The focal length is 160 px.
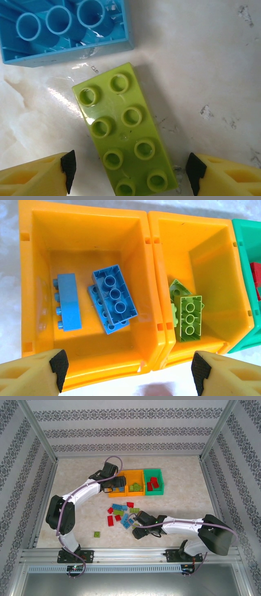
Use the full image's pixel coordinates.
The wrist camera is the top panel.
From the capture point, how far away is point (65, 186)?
0.270ft

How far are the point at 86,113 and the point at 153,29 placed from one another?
5.8 centimetres

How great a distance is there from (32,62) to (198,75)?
0.09 metres

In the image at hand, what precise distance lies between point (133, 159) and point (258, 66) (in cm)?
8.0

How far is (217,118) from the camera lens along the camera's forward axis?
8.7cm

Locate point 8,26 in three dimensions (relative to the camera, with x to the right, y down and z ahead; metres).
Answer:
(-0.063, -0.037, 0.081)

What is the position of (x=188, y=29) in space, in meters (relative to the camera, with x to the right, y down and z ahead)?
(0.031, -0.038, 0.085)

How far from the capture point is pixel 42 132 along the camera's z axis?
10.5 centimetres

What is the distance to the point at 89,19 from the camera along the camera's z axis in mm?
80

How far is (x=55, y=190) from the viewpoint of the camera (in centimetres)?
7.1

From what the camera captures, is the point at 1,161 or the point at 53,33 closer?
the point at 53,33

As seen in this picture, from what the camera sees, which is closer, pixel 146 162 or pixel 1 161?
pixel 146 162

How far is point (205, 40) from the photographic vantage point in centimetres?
8.5

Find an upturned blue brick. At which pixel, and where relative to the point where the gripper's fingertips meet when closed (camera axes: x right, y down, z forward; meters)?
[65,33], offset (-0.032, -0.067, -0.018)

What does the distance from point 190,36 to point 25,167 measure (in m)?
0.10

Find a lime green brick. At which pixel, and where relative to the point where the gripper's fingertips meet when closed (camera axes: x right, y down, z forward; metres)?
[126, 139], offset (-0.003, -0.016, -0.014)

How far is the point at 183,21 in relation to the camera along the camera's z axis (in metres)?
0.09

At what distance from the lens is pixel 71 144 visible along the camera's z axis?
0.333ft

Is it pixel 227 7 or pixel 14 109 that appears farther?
pixel 14 109
